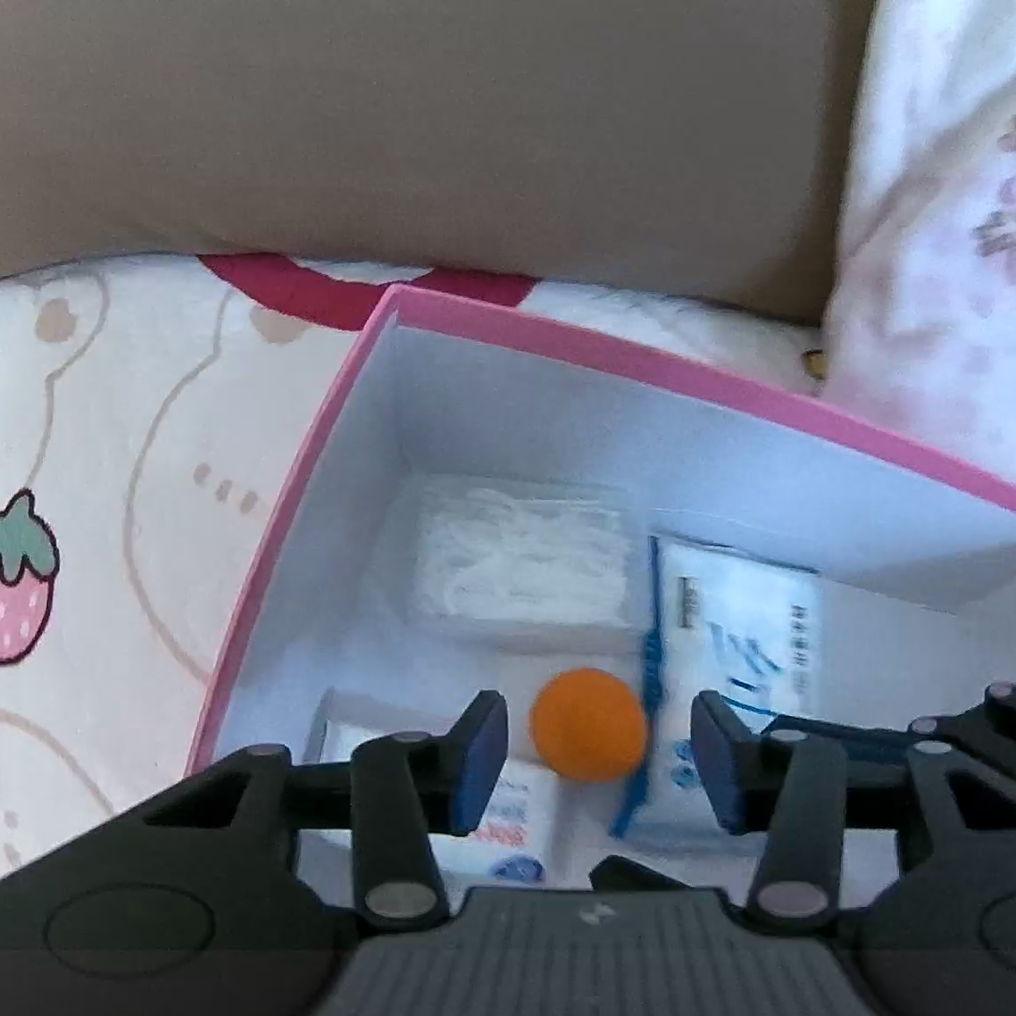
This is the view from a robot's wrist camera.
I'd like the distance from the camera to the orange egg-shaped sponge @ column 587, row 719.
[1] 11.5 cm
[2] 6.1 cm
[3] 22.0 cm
3

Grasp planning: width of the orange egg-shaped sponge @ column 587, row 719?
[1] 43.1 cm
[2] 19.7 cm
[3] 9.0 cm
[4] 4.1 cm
4

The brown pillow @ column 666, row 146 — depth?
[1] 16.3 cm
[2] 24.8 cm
2

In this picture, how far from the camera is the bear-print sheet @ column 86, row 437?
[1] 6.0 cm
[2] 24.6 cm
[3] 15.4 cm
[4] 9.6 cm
2

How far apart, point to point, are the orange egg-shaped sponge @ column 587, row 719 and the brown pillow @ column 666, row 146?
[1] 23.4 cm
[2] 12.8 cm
1

